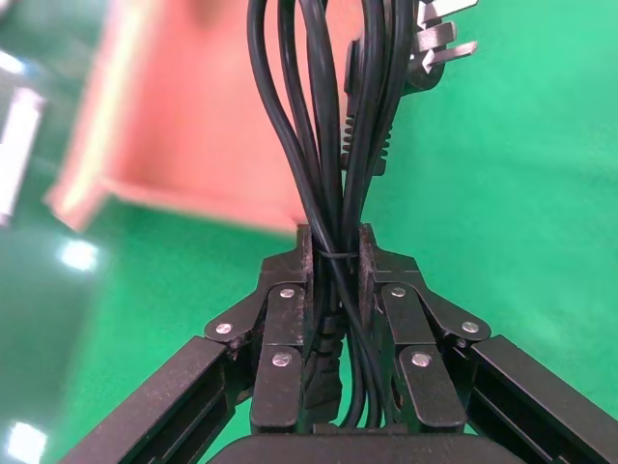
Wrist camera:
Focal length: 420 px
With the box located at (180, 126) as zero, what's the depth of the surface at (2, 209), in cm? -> 14.2 centimeters.
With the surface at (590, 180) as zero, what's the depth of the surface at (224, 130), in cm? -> 7.9 centimeters.
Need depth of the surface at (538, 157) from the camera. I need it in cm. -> 28.4 centimeters.
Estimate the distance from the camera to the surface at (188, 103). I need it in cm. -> 36.7 centimeters.
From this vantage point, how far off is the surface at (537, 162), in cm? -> 28.4 centimeters.
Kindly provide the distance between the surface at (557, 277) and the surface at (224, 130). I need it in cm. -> 27.1 centimeters.
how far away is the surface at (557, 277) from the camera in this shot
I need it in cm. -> 27.2 centimeters.
